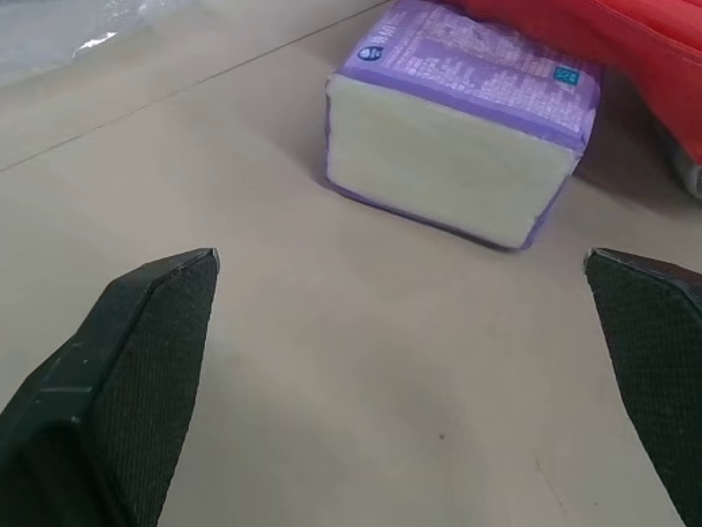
1. distance from camera to the purple packet at (460, 113)? No need to be exact.
174 mm
2. How far off is the spot at pixel (698, 166) from the purple packet at (460, 113)? No need to be exact.
112 mm
3. Does the spot at pixel (148, 374) or the spot at pixel (408, 440) sit farther from the camera?
The spot at pixel (408, 440)
4. Which of these two is further from the camera: the spot at pixel (530, 506), the spot at pixel (104, 297)?
The spot at pixel (530, 506)
